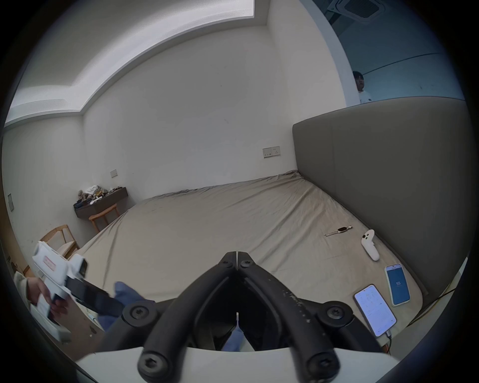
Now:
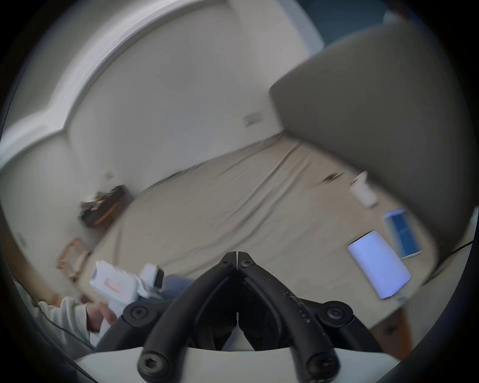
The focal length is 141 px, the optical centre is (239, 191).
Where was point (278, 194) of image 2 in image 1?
[294, 239]
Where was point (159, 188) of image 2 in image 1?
[164, 201]
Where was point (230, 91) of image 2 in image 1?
[254, 121]
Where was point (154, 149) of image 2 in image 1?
[167, 161]
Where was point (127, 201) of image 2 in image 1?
[127, 205]
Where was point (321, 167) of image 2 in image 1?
[333, 217]
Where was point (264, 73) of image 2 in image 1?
[289, 110]
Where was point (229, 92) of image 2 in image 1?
[252, 123]
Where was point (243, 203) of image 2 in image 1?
[259, 242]
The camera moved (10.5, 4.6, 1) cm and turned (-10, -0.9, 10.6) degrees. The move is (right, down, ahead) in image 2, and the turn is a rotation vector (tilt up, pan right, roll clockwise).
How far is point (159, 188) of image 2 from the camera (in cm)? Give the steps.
Same point in image 1: (164, 201)
Lens distortion: too large to triangulate
Estimated depth: about 137.4 cm
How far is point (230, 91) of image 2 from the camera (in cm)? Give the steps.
Same point in image 1: (254, 121)
Lens distortion: too large to triangulate
Estimated depth: about 114.3 cm
